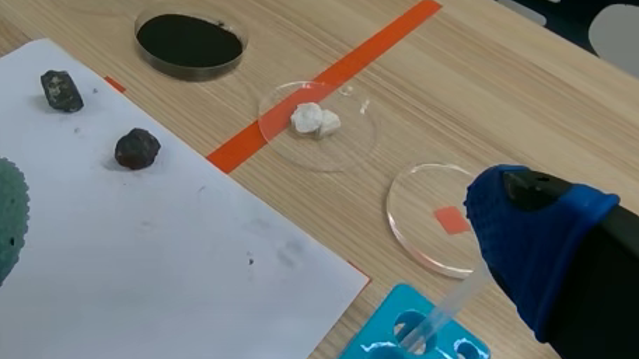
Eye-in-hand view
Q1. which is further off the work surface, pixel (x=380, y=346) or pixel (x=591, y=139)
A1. Pixel (x=380, y=346)

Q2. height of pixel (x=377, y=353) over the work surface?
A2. About 0.070 m

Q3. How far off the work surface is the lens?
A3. About 0.280 m

